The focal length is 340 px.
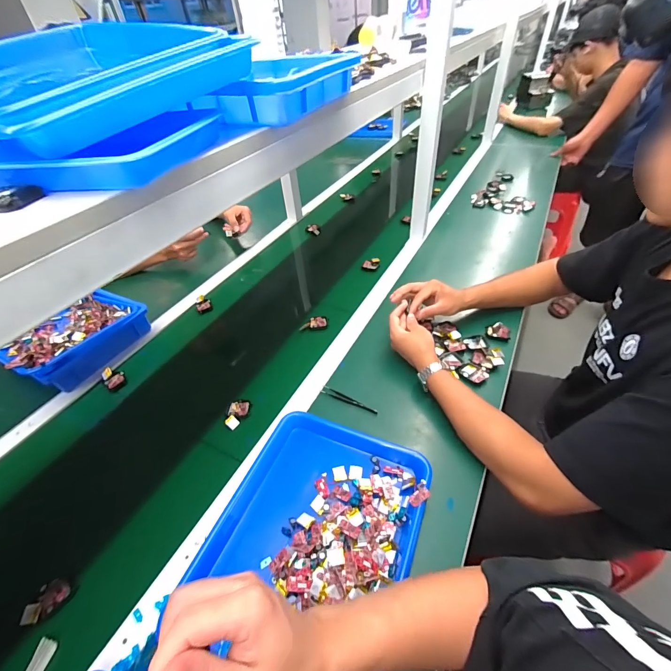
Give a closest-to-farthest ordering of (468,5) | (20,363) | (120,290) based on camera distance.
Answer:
(20,363) → (120,290) → (468,5)

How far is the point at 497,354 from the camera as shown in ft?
2.128

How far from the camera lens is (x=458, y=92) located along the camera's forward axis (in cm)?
222.9

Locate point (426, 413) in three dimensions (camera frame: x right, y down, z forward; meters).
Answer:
(0.154, 0.134, 0.574)

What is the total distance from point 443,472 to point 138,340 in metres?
0.687

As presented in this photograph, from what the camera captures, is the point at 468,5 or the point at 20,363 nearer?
the point at 20,363

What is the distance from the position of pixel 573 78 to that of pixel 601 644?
2.238 metres

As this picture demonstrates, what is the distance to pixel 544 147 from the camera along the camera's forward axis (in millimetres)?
1443

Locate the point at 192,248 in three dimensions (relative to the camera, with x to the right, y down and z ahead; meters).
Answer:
(-0.404, -0.243, 0.942)

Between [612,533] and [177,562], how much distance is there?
72.2 centimetres

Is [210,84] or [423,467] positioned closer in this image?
[210,84]

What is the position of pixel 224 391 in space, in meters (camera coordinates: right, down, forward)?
(-0.407, 0.205, 1.208)

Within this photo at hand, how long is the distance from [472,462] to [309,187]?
5.199 ft

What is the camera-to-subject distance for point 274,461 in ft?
1.693

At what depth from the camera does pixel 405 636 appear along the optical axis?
11.08 inches

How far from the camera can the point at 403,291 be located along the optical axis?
67.9cm

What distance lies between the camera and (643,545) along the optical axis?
1.952 ft

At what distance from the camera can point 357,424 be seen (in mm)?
561

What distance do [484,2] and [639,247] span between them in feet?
4.508

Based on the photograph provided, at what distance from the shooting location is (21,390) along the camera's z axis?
706 millimetres

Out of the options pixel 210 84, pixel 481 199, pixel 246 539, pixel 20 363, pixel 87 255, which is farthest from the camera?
pixel 481 199

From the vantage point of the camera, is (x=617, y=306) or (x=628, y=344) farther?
(x=617, y=306)

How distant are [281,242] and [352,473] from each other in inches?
34.03
